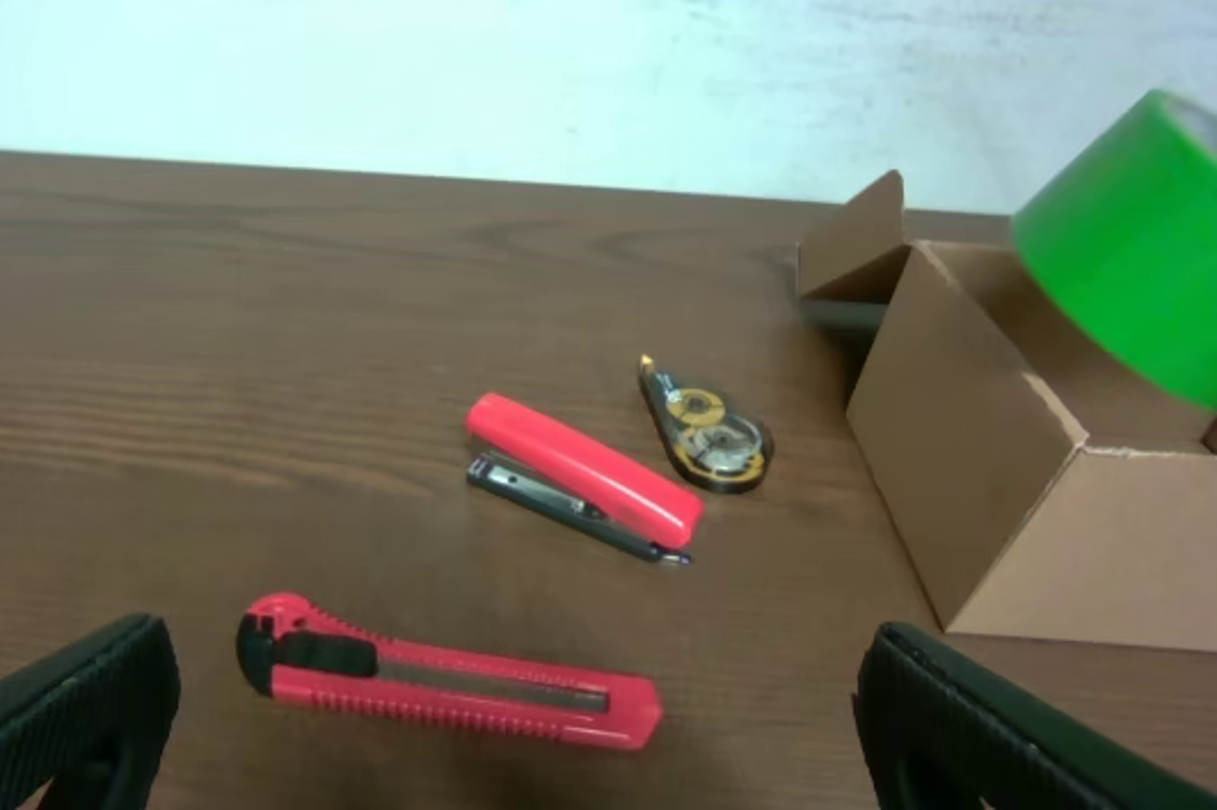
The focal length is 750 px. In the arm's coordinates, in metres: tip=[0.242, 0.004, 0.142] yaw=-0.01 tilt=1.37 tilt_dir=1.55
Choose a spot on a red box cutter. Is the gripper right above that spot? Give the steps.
Red box cutter: pixel (316, 662)
Where the gripper would land: below the picture
Gap right in the picture ~ -0.057 m
Gap up in the picture ~ 0.086 m
Picture right, in the arm's axes = (cos(yaw), sin(yaw)) = (cos(-0.01), sin(-0.01)) = (1.000, -0.010)
Picture up, in the arm's axes = (-sin(yaw), cos(yaw)) = (0.010, 1.000)
Move = gap right * picture right + gap up * picture up = -0.057 * (1.000, -0.010) + 0.086 * (0.010, 1.000) = (-0.056, 0.087) m
Goal = tip + move = (0.242, 0.004) + (-0.056, 0.087) = (0.186, 0.091) m
Length of the move = sqrt((-0.056)**2 + 0.087**2) = 0.103 m
Lined up (within 0.02 m)? 0.103 >= 0.02, so no
